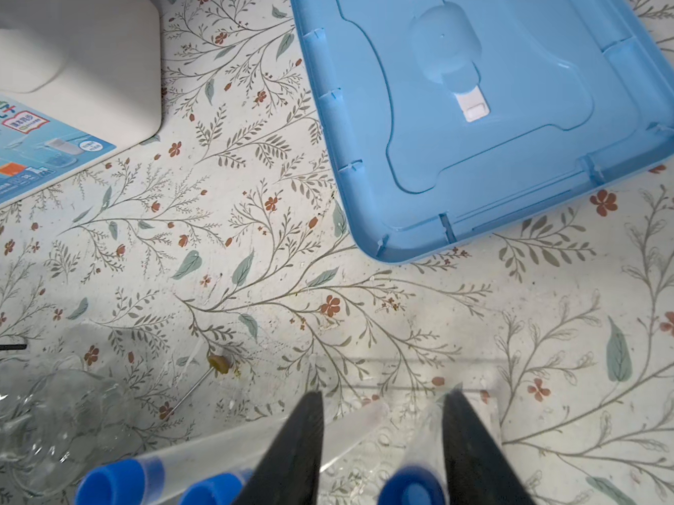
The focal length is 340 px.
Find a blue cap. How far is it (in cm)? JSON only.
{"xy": [413, 497], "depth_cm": 7.5}
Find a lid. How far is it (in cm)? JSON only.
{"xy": [500, 92], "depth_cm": 27.0}
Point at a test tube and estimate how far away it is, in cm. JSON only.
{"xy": [204, 501], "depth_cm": 9.0}
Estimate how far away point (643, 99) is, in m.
0.238
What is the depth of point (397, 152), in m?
0.281
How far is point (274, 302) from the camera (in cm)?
28.0
